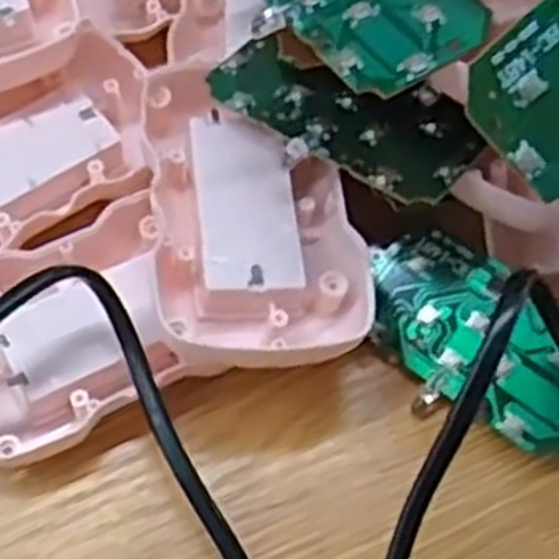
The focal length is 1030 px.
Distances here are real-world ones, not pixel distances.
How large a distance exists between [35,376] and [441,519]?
111 mm

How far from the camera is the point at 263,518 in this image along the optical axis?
0.854 ft

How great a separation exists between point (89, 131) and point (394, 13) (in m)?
0.099

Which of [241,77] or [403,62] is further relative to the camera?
[241,77]

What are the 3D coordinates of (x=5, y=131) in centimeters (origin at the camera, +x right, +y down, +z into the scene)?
(-7.7, -4.2, 29.1)

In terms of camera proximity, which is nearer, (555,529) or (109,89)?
(555,529)

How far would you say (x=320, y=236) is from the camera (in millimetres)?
277

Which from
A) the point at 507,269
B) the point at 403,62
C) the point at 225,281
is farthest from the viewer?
the point at 507,269

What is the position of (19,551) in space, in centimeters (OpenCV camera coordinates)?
(-6.4, 6.7, 25.1)

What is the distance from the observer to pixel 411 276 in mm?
284

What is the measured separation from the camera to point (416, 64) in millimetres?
228

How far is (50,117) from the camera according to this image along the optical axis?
0.966ft

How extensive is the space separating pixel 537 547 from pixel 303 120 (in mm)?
126

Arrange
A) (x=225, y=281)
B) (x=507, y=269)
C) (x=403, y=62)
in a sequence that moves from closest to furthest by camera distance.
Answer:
(x=403, y=62) < (x=225, y=281) < (x=507, y=269)

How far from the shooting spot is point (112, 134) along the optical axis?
0.965ft

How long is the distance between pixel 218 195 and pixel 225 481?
0.074 metres

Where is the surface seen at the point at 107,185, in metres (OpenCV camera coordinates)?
(-0.048, -0.026, 0.285)

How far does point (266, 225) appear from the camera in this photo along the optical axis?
10.35 inches

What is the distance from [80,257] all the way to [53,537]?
0.074 meters

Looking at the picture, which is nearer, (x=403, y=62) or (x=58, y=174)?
(x=403, y=62)

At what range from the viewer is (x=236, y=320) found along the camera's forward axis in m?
0.261

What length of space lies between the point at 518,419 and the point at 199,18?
0.151 meters

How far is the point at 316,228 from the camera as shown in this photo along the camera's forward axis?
0.910 feet
